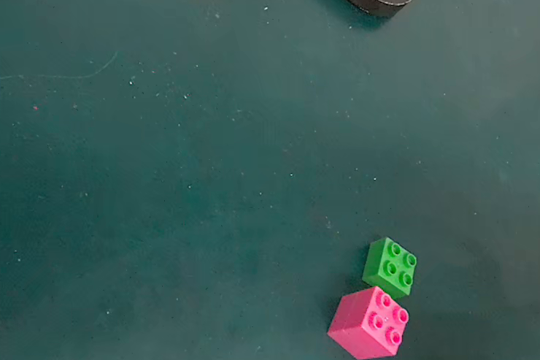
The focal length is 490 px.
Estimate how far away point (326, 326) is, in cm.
34.1
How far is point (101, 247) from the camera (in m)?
0.285
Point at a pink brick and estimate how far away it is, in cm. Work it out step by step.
Pixel: (371, 318)
Opposite edges: (355, 358), (383, 291)
Size in the image = √((383 − 355)² + (358 − 291)²) = 73 px
True size ≈ 4.9 cm
Depth = focal length × true size ÷ size in the image = 490 × 4.9 ÷ 73 = 32.9 cm
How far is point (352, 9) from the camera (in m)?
0.461
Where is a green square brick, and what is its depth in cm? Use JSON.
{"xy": [391, 263], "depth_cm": 36.2}
